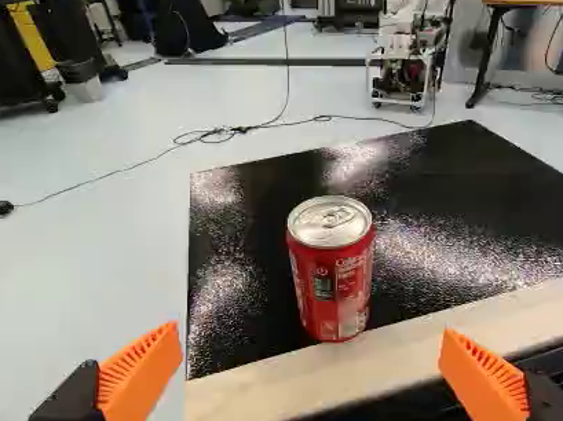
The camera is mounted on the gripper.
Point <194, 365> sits 0.27 m from the camera.
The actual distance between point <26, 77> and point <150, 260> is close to 3.09 m.
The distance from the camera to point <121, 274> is 1.54 m.
